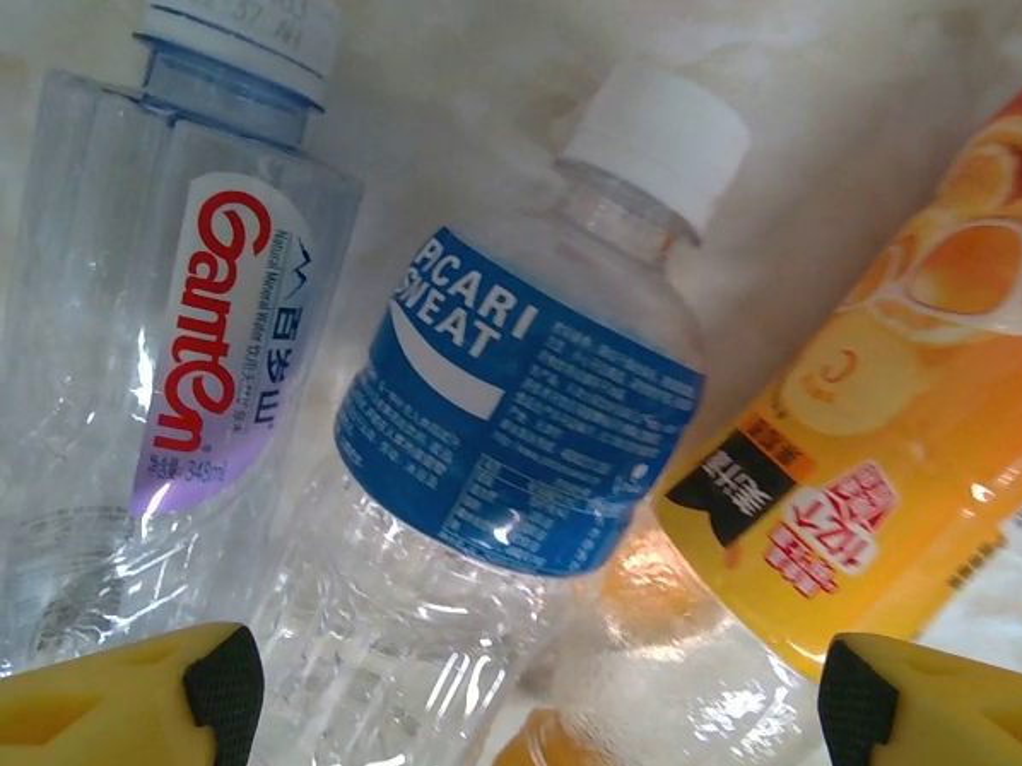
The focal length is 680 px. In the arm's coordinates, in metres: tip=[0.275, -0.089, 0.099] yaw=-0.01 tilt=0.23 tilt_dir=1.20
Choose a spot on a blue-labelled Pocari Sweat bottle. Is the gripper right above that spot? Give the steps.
Blue-labelled Pocari Sweat bottle: at (515, 412)
Spot straight below the gripper: (528, 574)
Gap right in the picture ~ -0.002 m
Gap up in the picture ~ 0.030 m
Picture right, in the arm's axes = (cos(yaw), sin(yaw)) = (cos(-0.01), sin(-0.01)) = (1.000, -0.010)
Picture up, in the arm's axes = (-sin(yaw), cos(yaw)) = (0.010, 1.000)
Move = gap right * picture right + gap up * picture up = -0.002 * (1.000, -0.010) + 0.030 * (0.010, 1.000) = (-0.002, 0.030) m
Target = tip + move = (0.275, -0.089) + (-0.002, 0.030) = (0.273, -0.059) m
Length of the move = sqrt((-0.002)**2 + 0.030**2) = 0.030 m
Lined up (within 0.02 m)? 0.030 >= 0.02, so no
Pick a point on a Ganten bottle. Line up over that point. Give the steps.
Ganten bottle: at (163, 342)
Spot straight below the gripper: (528, 574)
Gap right in the picture ~ -0.062 m
Gap up in the picture ~ 0.039 m
Picture right, in the arm's axes = (cos(yaw), sin(yaw)) = (cos(-0.01), sin(-0.01)) = (1.000, -0.010)
Picture up, in the arm's axes = (-sin(yaw), cos(yaw)) = (0.010, 1.000)
Move = gap right * picture right + gap up * picture up = -0.062 * (1.000, -0.010) + 0.039 * (0.010, 1.000) = (-0.062, 0.040) m
Target = tip + move = (0.275, -0.089) + (-0.062, 0.040) = (0.213, -0.049) m
Length of the move = sqrt((-0.062)**2 + 0.040**2) = 0.074 m
Lined up to begin with (within 0.02 m)? 0.074 >= 0.02, so no
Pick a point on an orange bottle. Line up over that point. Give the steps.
Orange bottle: at (906, 430)
Spot straight below the gripper: (528, 574)
Gap right in the picture ~ 0.070 m
Gap up in the picture ~ 0.024 m
Picture right, in the arm's axes = (cos(yaw), sin(yaw)) = (cos(-0.01), sin(-0.01)) = (1.000, -0.010)
Picture up, in the arm's axes = (-sin(yaw), cos(yaw)) = (0.010, 1.000)
Move = gap right * picture right + gap up * picture up = 0.070 * (1.000, -0.010) + 0.024 * (0.010, 1.000) = (0.070, 0.023) m
Target = tip + move = (0.275, -0.089) + (0.070, 0.023) = (0.345, -0.066) m
Length of the move = sqrt(0.070**2 + 0.023**2) = 0.074 m
Lined up to begin with (within 0.02 m)? 0.074 >= 0.02, so no
